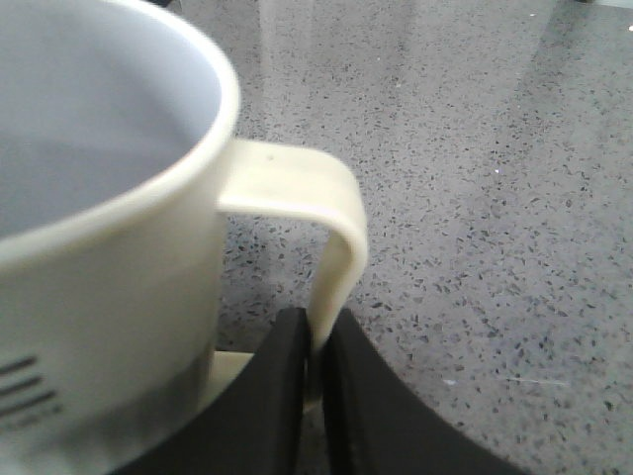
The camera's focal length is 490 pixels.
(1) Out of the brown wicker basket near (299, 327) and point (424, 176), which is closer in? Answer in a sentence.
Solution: I can't find the brown wicker basket in this picture.
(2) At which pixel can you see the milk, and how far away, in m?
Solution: I can't spot any milk.
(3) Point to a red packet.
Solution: I can't see the red packet here.
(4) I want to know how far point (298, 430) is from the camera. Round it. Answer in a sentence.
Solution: The camera is 0.10 metres from point (298, 430).
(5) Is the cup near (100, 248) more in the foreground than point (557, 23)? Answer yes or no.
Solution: yes
